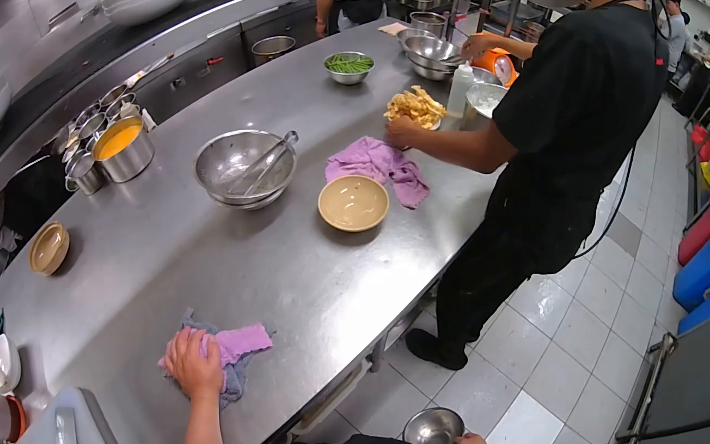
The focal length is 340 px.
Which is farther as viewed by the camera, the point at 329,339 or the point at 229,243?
the point at 229,243

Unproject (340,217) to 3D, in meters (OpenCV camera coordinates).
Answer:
(-0.030, -0.010, 0.697)

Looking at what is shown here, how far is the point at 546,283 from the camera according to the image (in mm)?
1657

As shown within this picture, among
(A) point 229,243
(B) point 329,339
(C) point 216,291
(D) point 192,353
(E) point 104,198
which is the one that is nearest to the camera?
(D) point 192,353

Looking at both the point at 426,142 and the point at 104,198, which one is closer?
the point at 426,142

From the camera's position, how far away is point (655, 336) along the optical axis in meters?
1.386

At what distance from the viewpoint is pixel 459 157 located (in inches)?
22.98

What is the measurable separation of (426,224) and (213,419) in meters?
0.589

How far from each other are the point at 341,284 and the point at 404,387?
926 mm

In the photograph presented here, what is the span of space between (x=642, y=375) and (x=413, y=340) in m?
1.502

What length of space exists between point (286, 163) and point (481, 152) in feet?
1.478

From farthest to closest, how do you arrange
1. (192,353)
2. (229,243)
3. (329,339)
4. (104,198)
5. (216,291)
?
(104,198)
(229,243)
(216,291)
(329,339)
(192,353)

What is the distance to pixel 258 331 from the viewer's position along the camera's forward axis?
1.923 ft

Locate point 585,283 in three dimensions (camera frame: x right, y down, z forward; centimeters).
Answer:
(137.8, 34.1, 162.9)

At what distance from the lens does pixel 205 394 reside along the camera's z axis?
46.6 cm

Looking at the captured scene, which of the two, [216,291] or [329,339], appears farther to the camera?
[216,291]

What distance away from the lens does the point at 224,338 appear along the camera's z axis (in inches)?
21.91

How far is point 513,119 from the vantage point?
43.4 centimetres

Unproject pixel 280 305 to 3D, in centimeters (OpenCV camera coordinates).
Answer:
(-14.6, 16.1, 63.0)

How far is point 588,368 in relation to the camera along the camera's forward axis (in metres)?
1.343

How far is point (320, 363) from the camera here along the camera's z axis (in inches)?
22.26

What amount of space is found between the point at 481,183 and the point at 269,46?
1864mm

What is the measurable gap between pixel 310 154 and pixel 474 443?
81.5 centimetres
